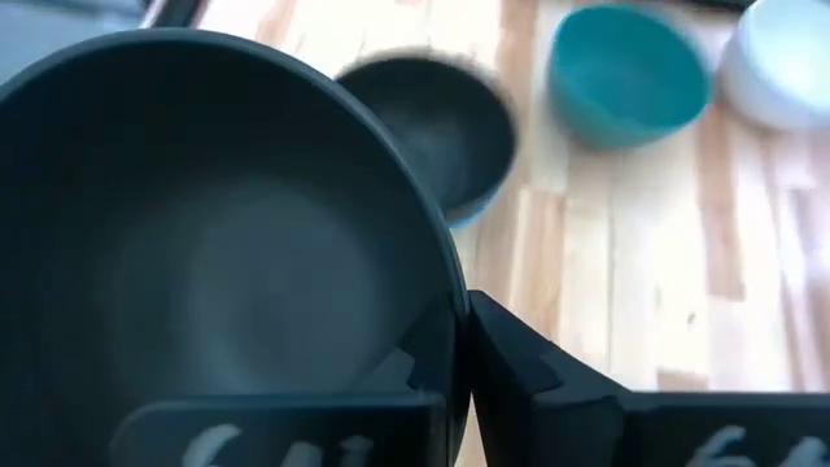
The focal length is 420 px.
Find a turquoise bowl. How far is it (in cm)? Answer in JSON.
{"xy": [629, 77], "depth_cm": 43.4}
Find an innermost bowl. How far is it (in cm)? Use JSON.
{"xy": [442, 110], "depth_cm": 36.0}
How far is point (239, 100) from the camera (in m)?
0.12
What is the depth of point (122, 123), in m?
0.12
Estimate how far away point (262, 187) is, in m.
0.14
